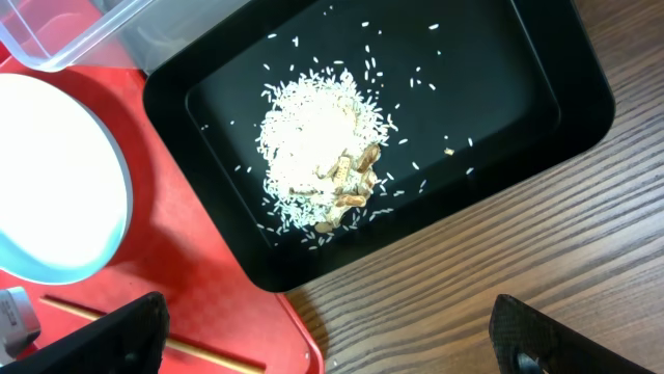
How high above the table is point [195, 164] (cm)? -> 2.5
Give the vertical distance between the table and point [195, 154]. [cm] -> 1.9
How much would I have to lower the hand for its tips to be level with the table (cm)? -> 18.2
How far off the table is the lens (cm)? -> 26.6
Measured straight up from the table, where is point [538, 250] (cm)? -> 0.0
